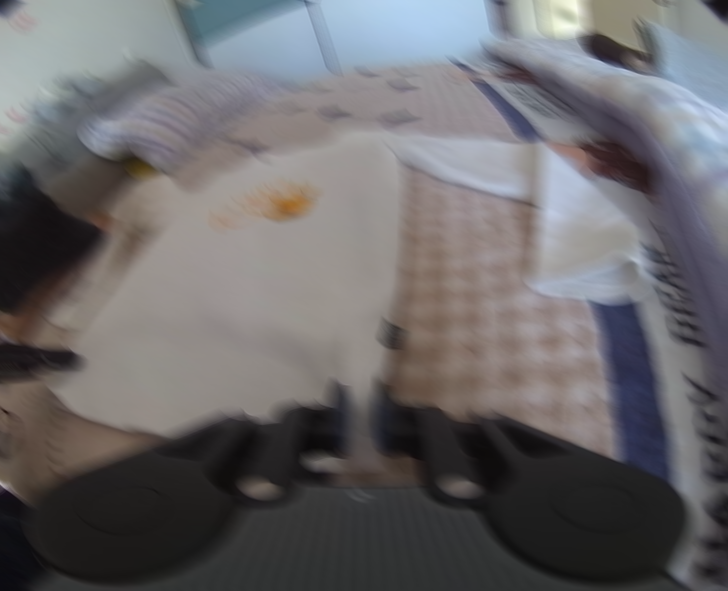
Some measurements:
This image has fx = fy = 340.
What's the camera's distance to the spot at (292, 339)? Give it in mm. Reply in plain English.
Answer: Roughly 206mm from the viewpoint.
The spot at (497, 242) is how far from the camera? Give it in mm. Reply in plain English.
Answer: 240mm, roughly.
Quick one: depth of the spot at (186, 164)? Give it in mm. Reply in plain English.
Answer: I'd estimate 759mm.
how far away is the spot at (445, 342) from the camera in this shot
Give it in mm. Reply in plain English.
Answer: 194mm from the camera.
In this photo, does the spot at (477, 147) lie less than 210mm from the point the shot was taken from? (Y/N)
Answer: N
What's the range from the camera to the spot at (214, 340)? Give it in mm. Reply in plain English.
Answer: About 235mm.
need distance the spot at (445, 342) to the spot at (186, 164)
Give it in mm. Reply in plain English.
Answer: That's roughly 862mm.
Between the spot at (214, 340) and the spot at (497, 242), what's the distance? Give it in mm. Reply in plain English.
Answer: I'd say 225mm.
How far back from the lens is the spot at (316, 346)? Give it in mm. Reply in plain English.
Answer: Roughly 187mm.
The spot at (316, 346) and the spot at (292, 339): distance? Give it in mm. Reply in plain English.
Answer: Just about 25mm.
